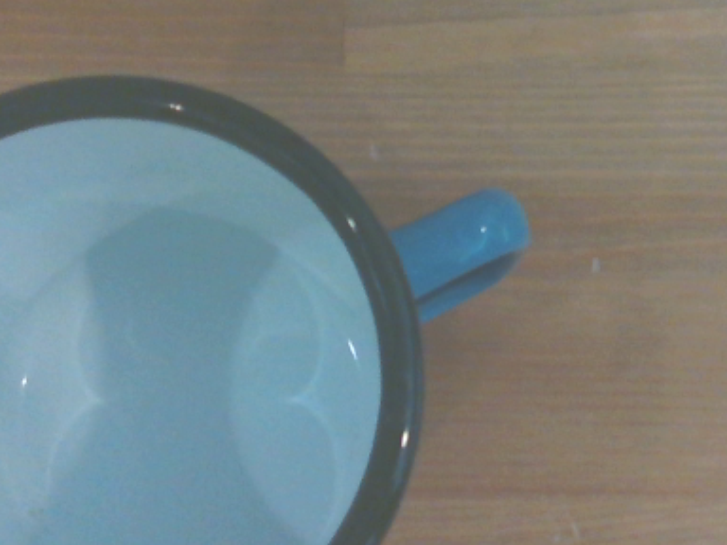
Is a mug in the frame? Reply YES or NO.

YES

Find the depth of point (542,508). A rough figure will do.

23 cm

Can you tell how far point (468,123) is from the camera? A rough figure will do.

25 cm

